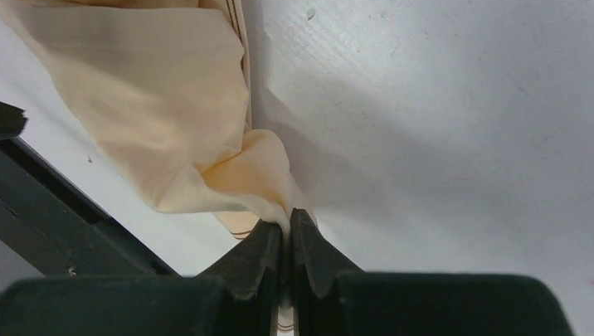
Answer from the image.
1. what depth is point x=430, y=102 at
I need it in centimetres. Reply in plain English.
The camera sees point x=430, y=102 at a depth of 15.8cm.
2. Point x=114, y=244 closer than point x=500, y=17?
No.
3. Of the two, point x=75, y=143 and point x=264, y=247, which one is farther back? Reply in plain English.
Out of point x=75, y=143 and point x=264, y=247, the one further from the camera is point x=75, y=143.
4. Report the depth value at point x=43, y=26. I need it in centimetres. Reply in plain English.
Point x=43, y=26 lies at roughly 15.1cm from the camera.
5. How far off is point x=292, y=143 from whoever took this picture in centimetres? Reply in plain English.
Seen from the camera, point x=292, y=143 lies at a depth of 19.2cm.
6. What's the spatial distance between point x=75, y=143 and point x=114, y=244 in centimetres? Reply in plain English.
The distance from point x=75, y=143 to point x=114, y=244 is 10.0cm.
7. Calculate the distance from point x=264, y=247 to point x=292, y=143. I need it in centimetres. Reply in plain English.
Straight-line distance, point x=264, y=247 to point x=292, y=143: 10.0cm.
